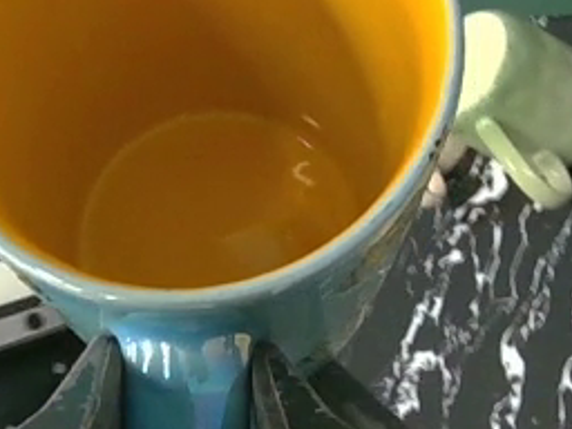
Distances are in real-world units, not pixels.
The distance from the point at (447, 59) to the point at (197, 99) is sixty-nine millimetres.
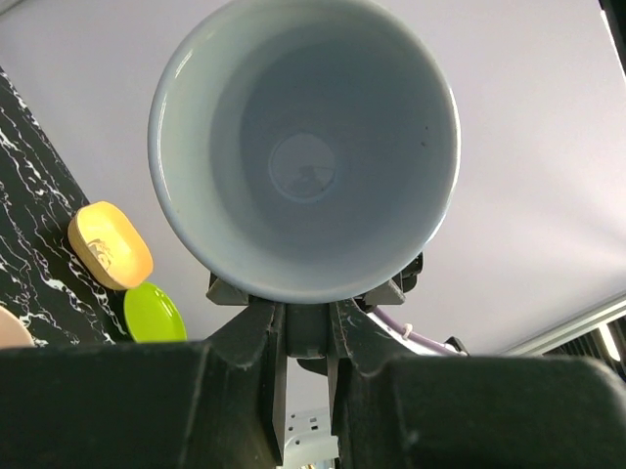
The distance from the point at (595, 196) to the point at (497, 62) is three hundred twenty-seven millimetres.
